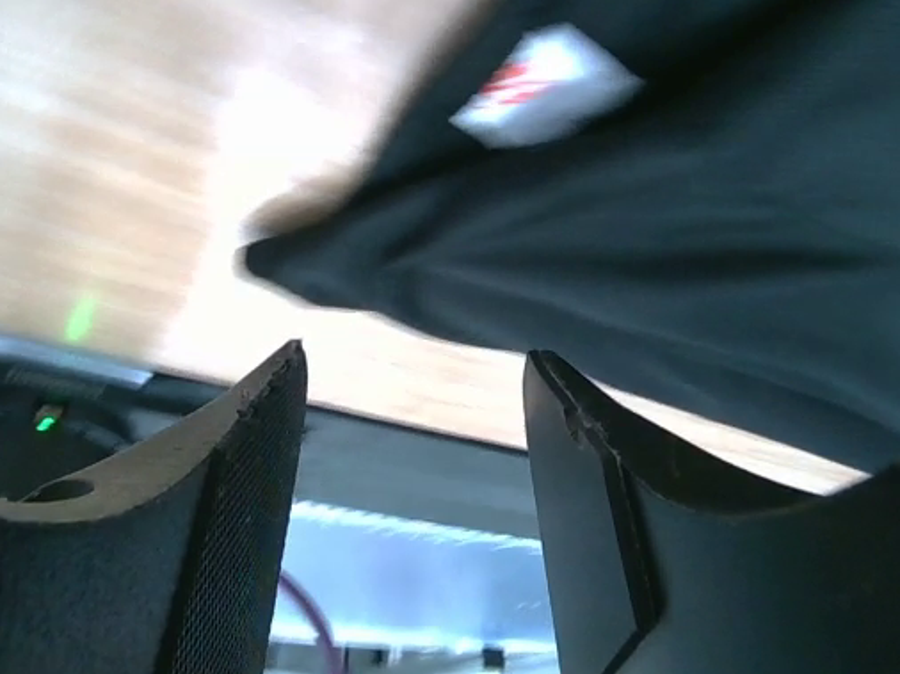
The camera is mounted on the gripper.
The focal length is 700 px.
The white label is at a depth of 150 millimeters.
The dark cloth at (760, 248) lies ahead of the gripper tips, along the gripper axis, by 45 millimeters.
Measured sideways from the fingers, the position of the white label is 30 millimeters to the right.
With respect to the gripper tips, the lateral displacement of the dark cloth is 93 millimeters to the right.
